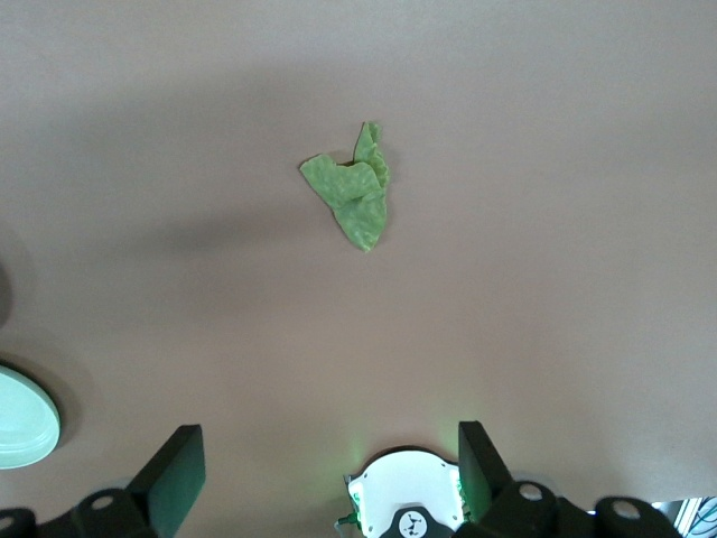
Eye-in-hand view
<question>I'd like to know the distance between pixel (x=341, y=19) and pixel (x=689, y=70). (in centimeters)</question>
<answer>34.3</answer>
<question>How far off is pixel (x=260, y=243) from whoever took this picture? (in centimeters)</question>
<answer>48.9</answer>
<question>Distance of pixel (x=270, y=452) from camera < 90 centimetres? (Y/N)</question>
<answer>Y.</answer>
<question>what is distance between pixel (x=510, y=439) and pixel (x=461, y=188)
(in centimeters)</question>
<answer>43.0</answer>
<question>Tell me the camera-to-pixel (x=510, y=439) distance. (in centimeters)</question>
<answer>67.8</answer>
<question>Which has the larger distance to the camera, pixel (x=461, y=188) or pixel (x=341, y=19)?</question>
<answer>pixel (x=461, y=188)</answer>
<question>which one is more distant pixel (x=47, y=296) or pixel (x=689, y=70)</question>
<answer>pixel (x=47, y=296)</answer>
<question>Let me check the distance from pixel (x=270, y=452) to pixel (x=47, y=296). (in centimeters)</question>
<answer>37.2</answer>
